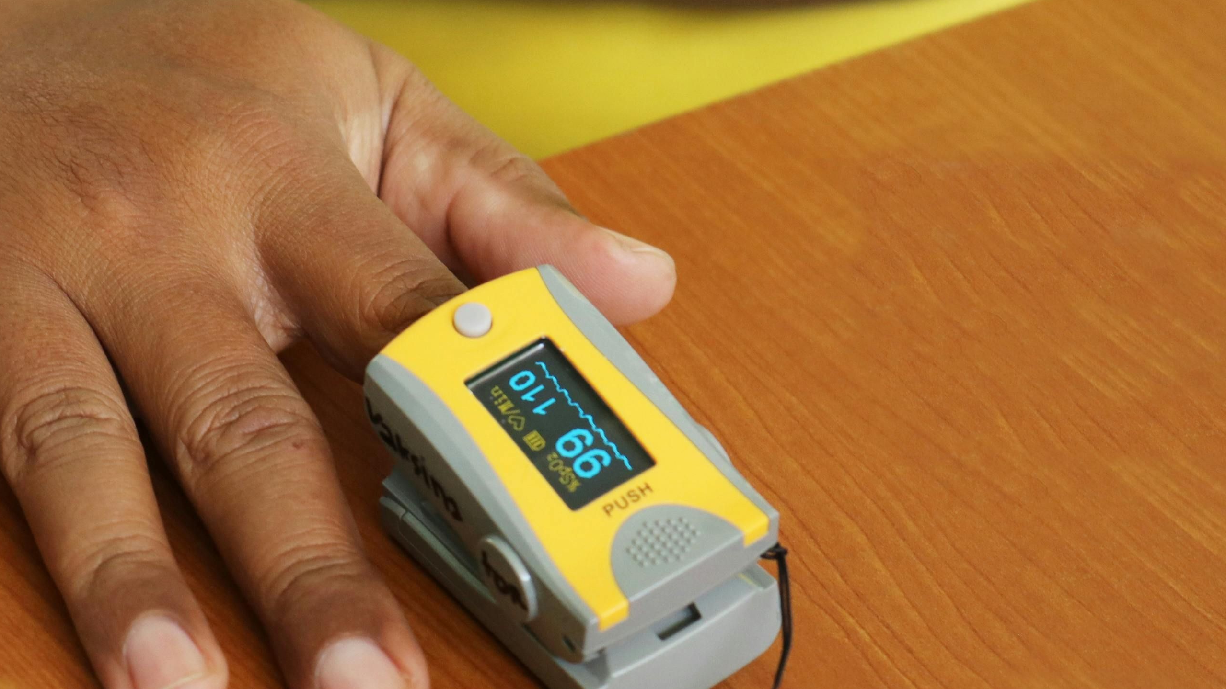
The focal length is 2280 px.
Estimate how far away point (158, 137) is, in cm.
31.6
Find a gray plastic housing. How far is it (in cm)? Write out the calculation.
Location: (648, 554)
Edge pixels: (365, 389), (735, 668)
Apparent span = √((735 - 365)² + (668 - 389)²) = 463 px
Physical span ≈ 5.5 cm
Distance = focal length × physical span / apparent span = 2280 × 5.5 / 463 = 27.1 cm
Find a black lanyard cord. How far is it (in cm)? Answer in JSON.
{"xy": [777, 679], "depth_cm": 27.4}
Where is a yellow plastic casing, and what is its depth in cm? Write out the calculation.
Location: (512, 466)
Edge pixels: (443, 306), (745, 538)
Apparent span = √((745 - 443)² + (538 - 306)²) = 381 px
Physical span ≈ 4.6 cm
Distance = focal length × physical span / apparent span = 2280 × 4.6 / 381 = 27.5 cm
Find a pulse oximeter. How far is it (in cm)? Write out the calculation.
Location: (573, 500)
Edge pixels: (424, 317), (714, 683)
Apparent span = √((714 - 424)² + (683 - 317)²) = 467 px
Physical span ≈ 5.6 cm
Distance = focal length × physical span / apparent span = 2280 × 5.6 / 467 = 27.3 cm
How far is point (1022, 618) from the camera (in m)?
0.284
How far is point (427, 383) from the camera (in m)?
0.279
